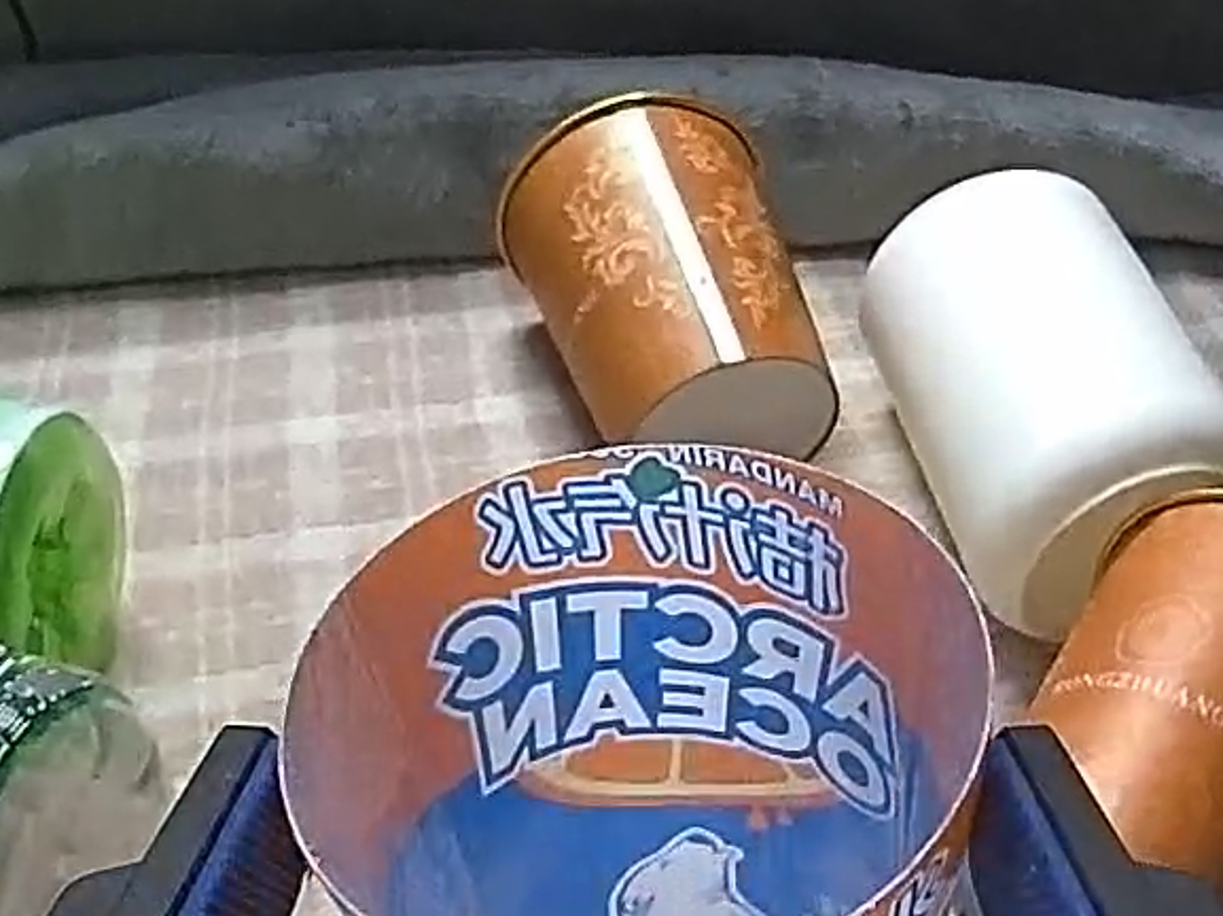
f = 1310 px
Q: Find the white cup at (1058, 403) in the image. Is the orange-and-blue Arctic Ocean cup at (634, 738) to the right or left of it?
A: Left.
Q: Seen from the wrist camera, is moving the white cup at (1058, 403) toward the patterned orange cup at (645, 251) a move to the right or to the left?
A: Left.
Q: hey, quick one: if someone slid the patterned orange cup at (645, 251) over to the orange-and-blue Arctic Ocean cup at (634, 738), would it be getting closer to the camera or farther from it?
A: Closer.
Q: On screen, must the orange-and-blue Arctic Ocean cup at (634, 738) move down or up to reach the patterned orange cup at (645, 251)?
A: Up.
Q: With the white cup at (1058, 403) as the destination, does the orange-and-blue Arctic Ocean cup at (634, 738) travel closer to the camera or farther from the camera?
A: Farther.
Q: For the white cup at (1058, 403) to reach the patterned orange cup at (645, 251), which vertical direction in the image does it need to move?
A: Up.
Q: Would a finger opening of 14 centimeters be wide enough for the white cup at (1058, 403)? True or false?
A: True.
